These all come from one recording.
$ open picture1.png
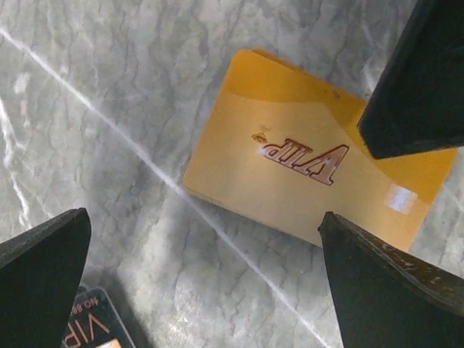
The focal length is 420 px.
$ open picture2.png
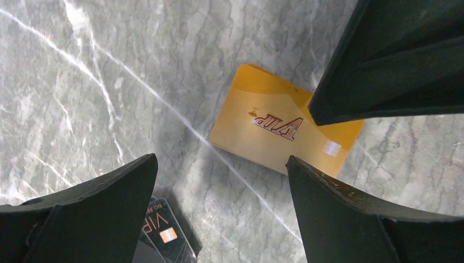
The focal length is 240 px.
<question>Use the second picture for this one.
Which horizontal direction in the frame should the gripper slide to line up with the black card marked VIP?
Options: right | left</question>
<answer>left</answer>
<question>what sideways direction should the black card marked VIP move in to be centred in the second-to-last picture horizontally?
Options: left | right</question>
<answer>right</answer>
